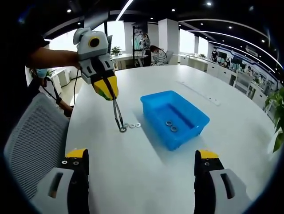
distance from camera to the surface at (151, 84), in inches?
18.9 inches.
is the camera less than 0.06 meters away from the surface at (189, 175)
No.
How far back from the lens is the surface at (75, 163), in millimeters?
62 millimeters.
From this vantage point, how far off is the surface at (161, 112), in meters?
0.290 meters.
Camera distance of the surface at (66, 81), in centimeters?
291.7 centimeters.
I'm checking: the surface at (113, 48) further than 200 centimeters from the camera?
Yes.
